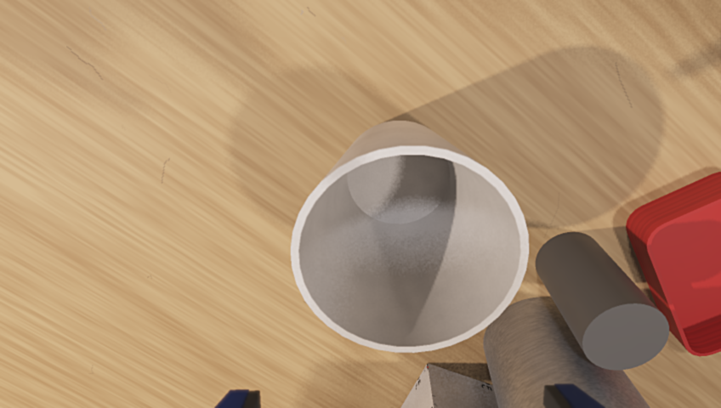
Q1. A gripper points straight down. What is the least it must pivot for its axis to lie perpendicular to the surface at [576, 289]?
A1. 90°

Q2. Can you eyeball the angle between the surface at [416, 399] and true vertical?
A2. 0°

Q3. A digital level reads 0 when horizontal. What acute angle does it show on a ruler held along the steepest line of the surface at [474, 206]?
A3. 81°

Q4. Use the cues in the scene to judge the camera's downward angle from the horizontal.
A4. 66°

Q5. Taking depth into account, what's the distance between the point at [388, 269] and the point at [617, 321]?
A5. 10.7 cm

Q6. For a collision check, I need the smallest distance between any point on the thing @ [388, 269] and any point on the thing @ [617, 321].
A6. 5.5 cm

